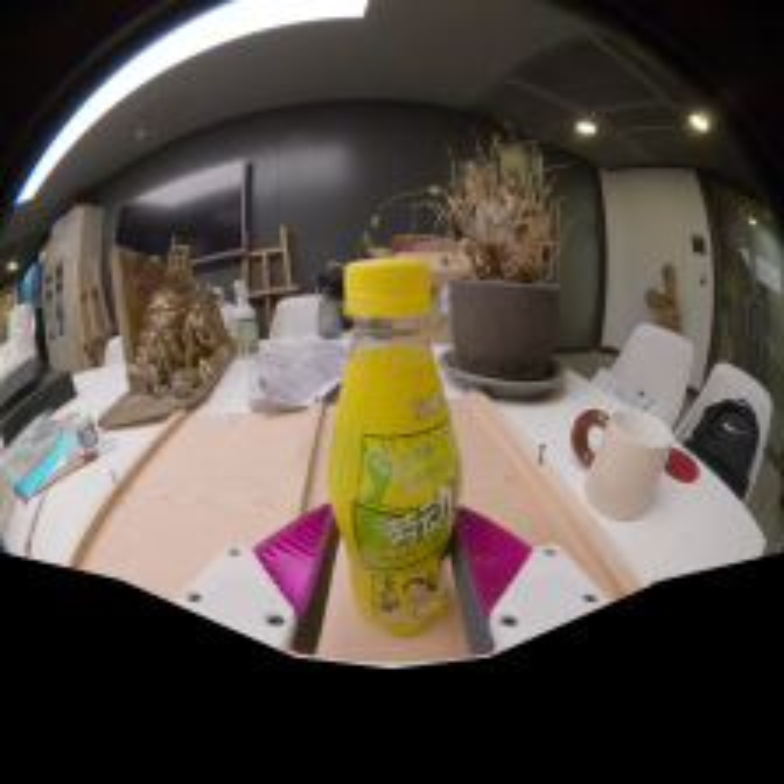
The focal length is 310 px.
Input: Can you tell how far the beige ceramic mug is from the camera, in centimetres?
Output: 22.7
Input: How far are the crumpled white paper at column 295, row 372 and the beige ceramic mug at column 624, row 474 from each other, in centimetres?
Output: 64.6
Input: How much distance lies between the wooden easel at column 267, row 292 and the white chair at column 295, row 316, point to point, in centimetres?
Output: 75.5
